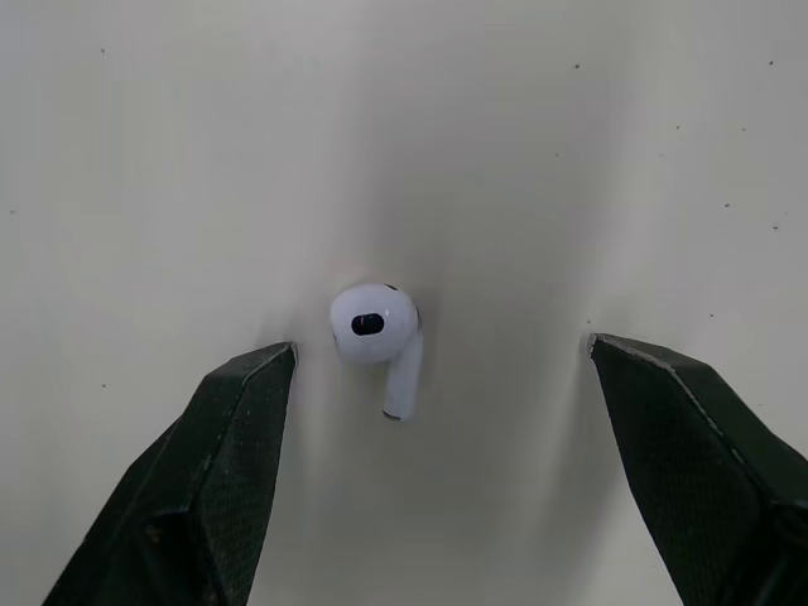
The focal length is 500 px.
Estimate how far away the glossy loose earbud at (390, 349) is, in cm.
10.5
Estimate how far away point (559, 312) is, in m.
0.105
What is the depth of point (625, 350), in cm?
8.8
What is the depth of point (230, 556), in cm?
6.7
